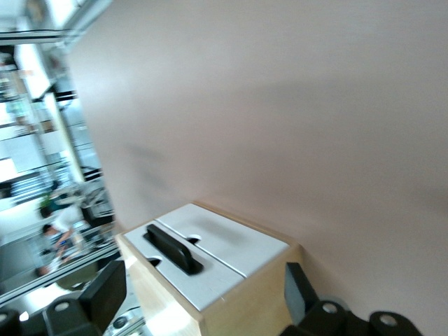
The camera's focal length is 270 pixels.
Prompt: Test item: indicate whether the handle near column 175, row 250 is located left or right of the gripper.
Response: left

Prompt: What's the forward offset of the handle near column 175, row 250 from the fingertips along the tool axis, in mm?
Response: approximately 272mm

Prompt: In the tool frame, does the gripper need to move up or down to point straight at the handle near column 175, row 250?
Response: down

